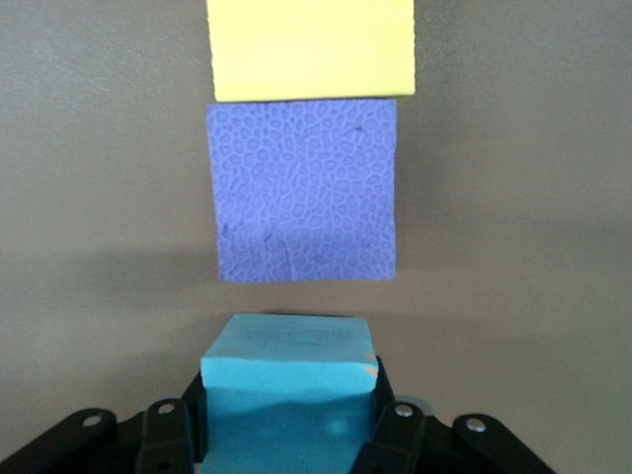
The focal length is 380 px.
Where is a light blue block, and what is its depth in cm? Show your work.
Pixel: (288, 380)
Edges: (207, 394), (370, 394)
Apparent size = 370 − 207 = 163 px
True size ≈ 5.4 cm
Distance = focal length × true size ÷ apparent size = 380 × 5.4 ÷ 163 = 12.6 cm
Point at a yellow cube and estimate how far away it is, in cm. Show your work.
Pixel: (279, 49)
Edges: (211, 50), (414, 50)
Apparent size = 414 − 211 = 203 px
True size ≈ 6.6 cm
Distance = focal length × true size ÷ apparent size = 380 × 6.6 ÷ 203 = 12.4 cm
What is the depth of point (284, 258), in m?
0.135
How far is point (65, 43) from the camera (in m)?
0.169
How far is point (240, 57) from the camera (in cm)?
12.6
